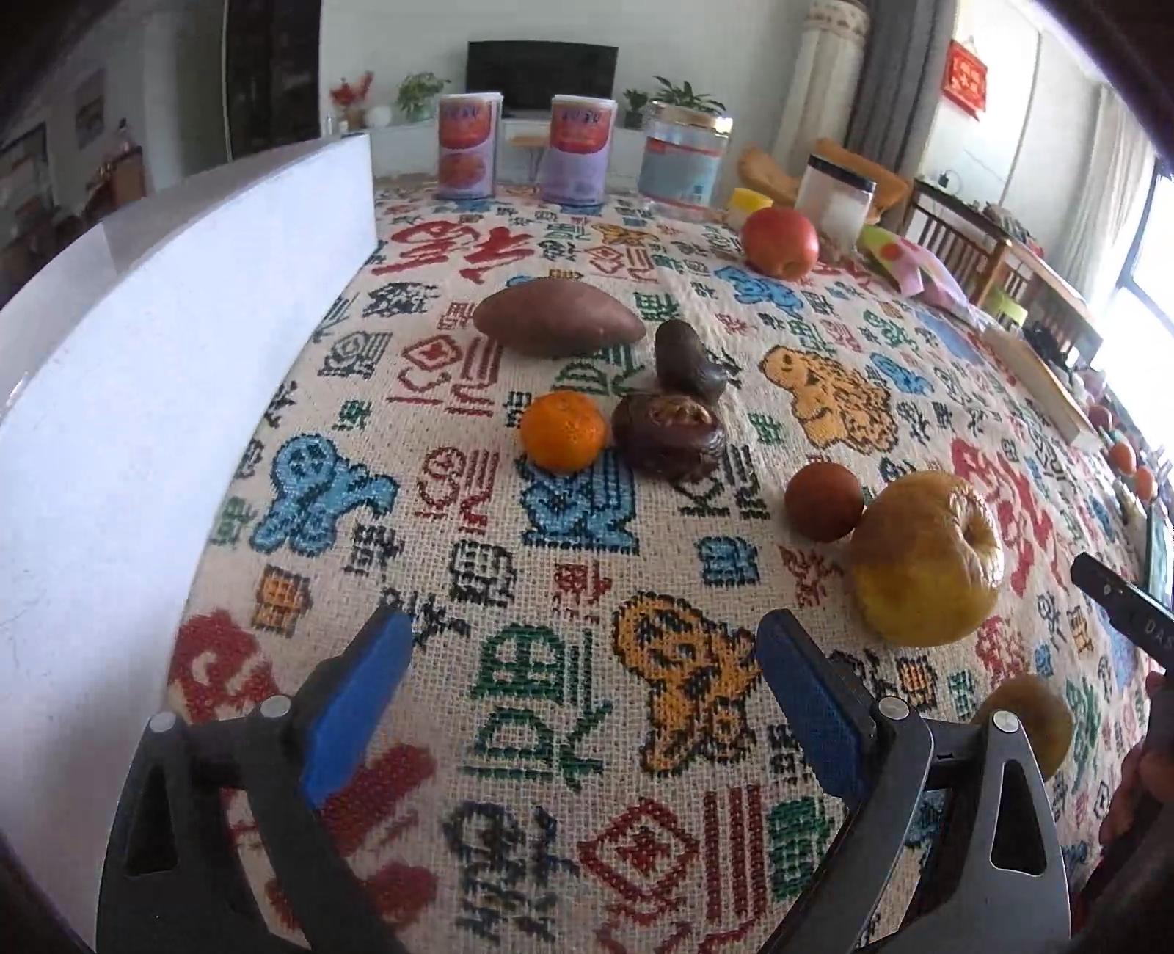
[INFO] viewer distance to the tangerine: 16 cm
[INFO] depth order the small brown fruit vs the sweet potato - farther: the sweet potato
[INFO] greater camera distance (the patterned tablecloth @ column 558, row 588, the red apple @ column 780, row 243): the red apple
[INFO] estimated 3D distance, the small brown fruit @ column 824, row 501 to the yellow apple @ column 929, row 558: 5 cm
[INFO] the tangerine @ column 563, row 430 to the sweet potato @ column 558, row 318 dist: 7 cm
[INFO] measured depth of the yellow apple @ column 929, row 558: 11 cm
